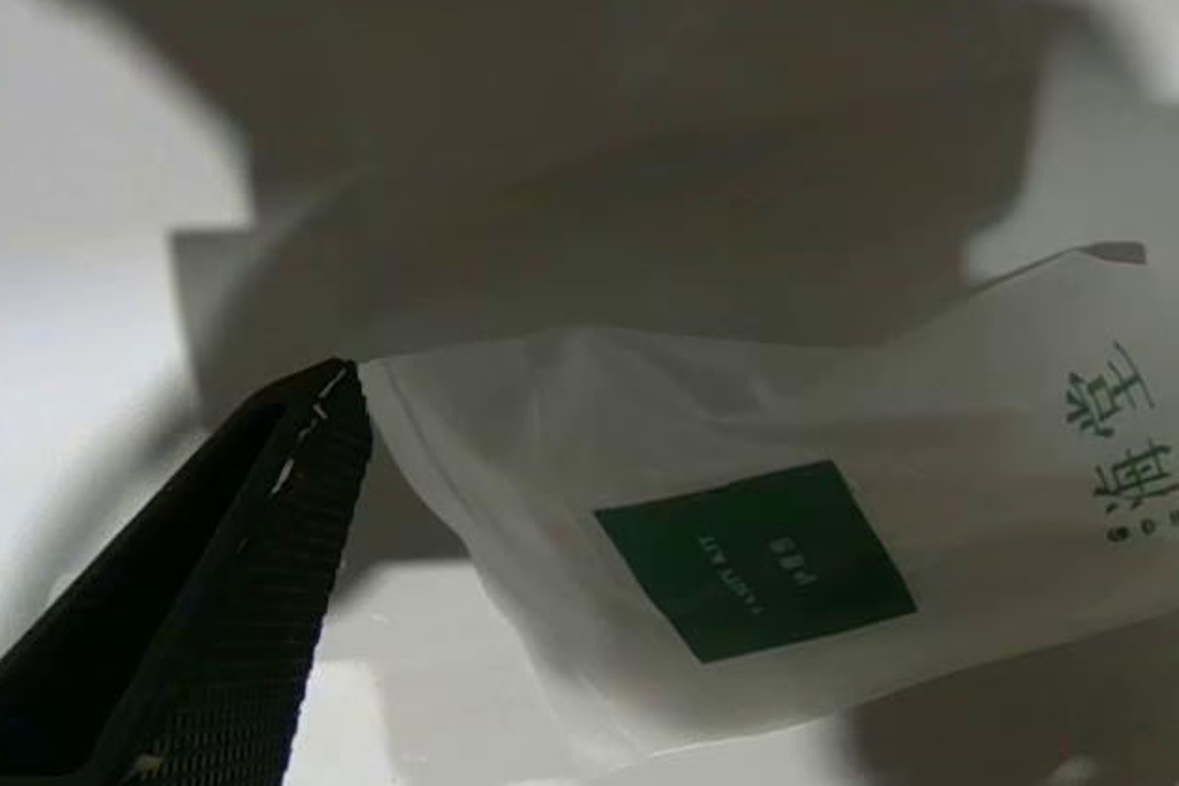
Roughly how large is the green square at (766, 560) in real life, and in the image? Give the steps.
Actual span ≈ 2.6 cm
Opposite edges: (643, 589), (875, 535)
Span in the image = √((875 − 643)² + (589 − 535)²) = 238 px
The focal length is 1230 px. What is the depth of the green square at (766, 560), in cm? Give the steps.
Depth = focal length × actual span ÷ span in the image = 1230 × 2.6 ÷ 238 = 13.4 cm
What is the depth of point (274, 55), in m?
0.123
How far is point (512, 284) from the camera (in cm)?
13.6
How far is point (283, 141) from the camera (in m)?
0.127
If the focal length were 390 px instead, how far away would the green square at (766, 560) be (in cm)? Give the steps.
Depth = focal length × actual span ÷ span in the image = 390 × 2.6 ÷ 238 = 4.3 cm
